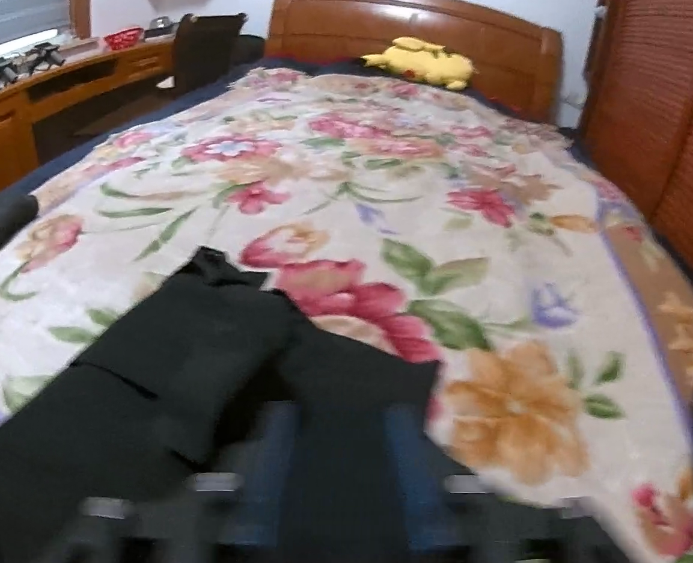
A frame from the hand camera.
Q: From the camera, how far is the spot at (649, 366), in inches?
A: 13.0 in
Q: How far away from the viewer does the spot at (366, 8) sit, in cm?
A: 149.0 cm
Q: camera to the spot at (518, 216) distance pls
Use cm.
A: 60.2 cm
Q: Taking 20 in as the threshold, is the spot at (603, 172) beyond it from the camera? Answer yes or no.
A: yes
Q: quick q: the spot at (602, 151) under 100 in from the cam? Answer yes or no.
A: yes
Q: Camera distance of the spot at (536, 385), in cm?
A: 31.8 cm
